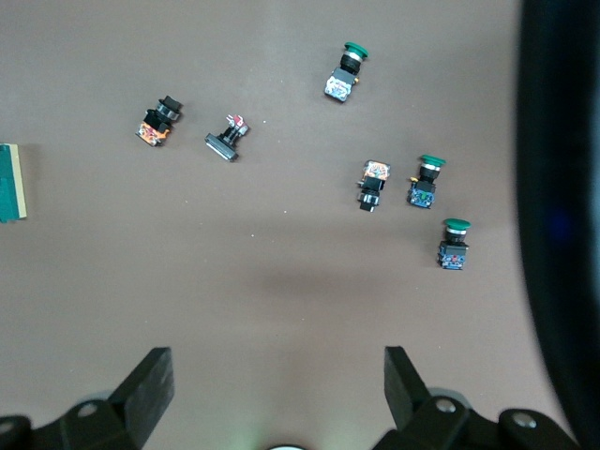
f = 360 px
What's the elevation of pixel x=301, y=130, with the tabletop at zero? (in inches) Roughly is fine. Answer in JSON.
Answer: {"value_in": 0}
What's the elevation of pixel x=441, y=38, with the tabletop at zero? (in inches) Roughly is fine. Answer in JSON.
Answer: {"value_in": 0}
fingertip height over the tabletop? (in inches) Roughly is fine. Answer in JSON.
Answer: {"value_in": 17}
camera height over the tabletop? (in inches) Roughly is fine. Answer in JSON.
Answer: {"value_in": 23}
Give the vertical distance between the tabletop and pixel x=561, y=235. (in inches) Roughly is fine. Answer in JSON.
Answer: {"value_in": 13}
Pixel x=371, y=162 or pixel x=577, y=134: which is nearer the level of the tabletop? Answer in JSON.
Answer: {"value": "pixel x=371, y=162"}
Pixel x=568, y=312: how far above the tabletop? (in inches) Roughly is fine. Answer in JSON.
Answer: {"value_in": 13}
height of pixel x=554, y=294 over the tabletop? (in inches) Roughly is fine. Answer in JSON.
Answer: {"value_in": 13}
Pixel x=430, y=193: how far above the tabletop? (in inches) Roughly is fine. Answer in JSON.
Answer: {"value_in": 1}
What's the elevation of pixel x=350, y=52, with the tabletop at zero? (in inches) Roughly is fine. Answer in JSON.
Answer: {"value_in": 1}
